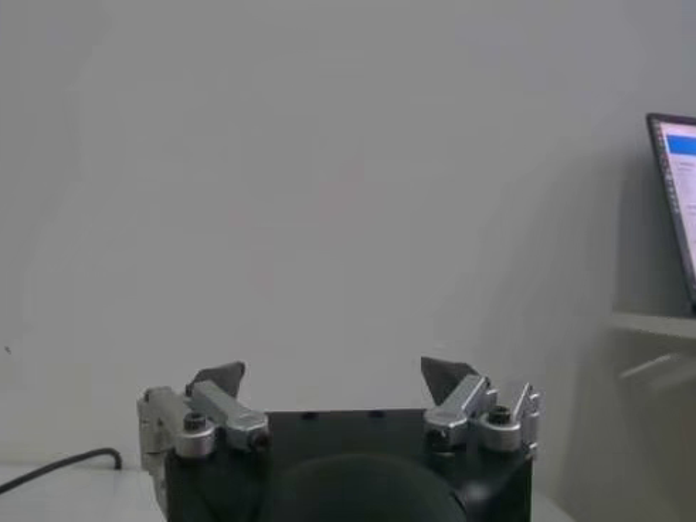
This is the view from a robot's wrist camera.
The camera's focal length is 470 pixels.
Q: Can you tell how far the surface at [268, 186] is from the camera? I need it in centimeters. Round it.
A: Estimated at 61 centimeters.
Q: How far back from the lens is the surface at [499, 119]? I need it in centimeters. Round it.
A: 67 centimeters, roughly.
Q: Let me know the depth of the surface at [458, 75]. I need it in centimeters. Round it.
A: Maybe 66 centimeters.
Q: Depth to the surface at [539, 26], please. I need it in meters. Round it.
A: Roughly 0.69 meters.
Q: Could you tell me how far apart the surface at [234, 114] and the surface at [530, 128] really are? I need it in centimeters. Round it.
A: roughly 41 centimeters
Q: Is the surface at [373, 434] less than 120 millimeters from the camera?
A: no
